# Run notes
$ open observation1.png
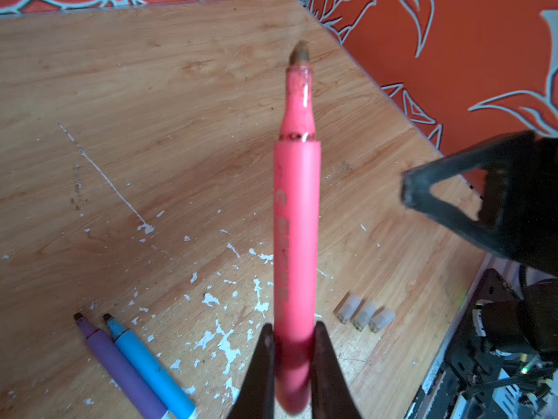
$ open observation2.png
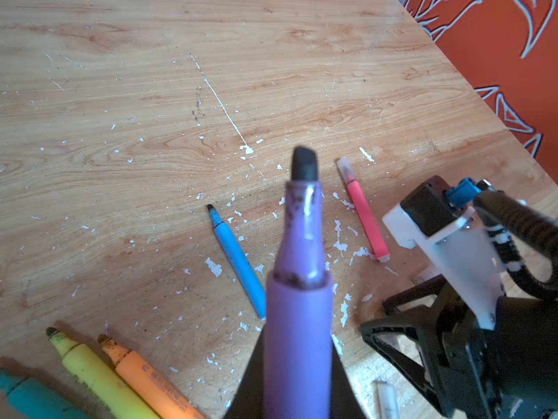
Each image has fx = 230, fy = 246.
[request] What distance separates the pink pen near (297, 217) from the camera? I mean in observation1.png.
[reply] Roughly 0.073 m.
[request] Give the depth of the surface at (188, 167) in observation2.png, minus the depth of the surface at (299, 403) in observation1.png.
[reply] 0.182 m.
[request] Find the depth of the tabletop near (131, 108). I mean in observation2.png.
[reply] Roughly 0.284 m.
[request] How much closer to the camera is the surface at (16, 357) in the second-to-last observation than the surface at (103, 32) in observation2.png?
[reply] 0.103 m.
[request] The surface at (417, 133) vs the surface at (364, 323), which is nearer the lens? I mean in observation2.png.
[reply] The surface at (364, 323).
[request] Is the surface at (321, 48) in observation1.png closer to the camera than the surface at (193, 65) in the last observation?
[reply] No.
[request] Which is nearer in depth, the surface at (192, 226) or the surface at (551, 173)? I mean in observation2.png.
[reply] The surface at (192, 226).
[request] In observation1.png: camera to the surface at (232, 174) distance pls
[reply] Roughly 0.340 m.
